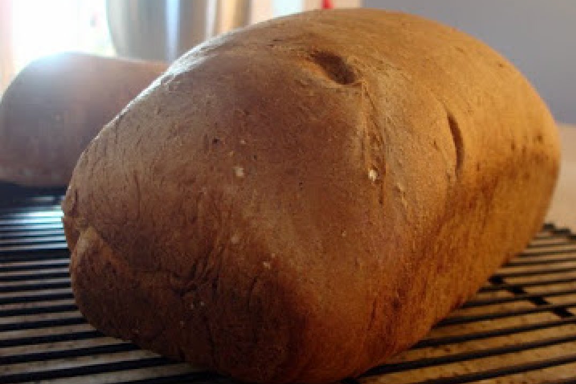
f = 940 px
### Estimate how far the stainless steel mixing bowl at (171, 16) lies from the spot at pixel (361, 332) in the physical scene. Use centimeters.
88.7 cm

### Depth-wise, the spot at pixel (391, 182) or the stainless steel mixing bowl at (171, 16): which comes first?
the spot at pixel (391, 182)

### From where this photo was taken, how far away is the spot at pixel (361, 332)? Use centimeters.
58.3 cm

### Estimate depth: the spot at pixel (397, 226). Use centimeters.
59.3 cm

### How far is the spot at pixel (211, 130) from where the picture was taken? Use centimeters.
57.8 cm

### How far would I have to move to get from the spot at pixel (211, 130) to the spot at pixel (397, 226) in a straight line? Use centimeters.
13.1 cm

